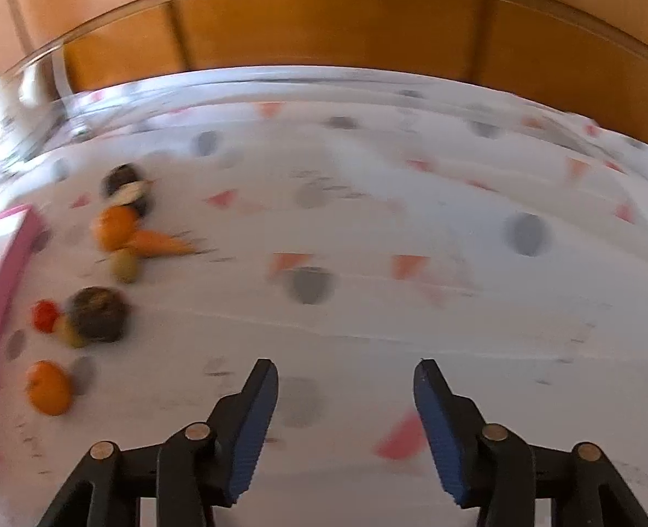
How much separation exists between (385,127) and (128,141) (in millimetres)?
293

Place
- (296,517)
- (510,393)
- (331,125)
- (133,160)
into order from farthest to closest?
(133,160)
(331,125)
(510,393)
(296,517)

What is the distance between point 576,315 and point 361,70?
354mm

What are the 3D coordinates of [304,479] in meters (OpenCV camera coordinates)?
(-0.013, 0.119, 0.159)

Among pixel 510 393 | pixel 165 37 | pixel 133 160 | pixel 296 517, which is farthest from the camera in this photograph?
pixel 165 37

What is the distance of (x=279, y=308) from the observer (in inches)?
8.80

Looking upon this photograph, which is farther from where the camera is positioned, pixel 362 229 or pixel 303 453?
pixel 362 229

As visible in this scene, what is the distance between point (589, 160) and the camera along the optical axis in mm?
255

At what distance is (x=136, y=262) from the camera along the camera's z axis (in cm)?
24.4

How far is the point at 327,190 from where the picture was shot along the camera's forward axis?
0.934 ft

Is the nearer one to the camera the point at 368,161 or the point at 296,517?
the point at 296,517

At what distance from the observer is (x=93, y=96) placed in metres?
0.428

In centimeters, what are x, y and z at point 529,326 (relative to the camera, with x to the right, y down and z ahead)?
(14.2, 4.3, 19.9)

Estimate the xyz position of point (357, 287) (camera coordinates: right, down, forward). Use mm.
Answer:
(23, 16, 229)

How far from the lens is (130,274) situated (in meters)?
0.239

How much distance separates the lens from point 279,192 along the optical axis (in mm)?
287

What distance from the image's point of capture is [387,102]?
0.342m

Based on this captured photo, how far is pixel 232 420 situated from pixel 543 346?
20.5 centimetres

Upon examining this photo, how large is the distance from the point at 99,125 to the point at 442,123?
491mm

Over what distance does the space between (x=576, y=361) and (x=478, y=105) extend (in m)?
0.310

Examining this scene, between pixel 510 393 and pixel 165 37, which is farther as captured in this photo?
pixel 165 37

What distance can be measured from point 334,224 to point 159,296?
14.7cm

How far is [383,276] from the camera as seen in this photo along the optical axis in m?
0.232
